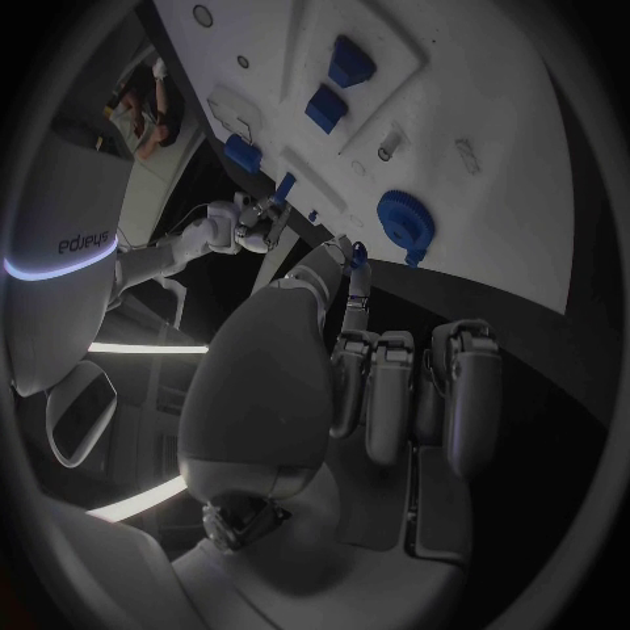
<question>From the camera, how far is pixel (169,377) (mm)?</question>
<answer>1831 millimeters.</answer>
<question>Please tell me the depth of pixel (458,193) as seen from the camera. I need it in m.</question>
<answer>0.088 meters.</answer>
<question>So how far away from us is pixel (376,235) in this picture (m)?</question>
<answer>0.240 meters.</answer>
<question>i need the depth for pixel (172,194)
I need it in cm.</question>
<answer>106.8 centimeters.</answer>
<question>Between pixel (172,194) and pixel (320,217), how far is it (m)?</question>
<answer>1.597 meters.</answer>
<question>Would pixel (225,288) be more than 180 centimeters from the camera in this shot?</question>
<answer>Nope.</answer>
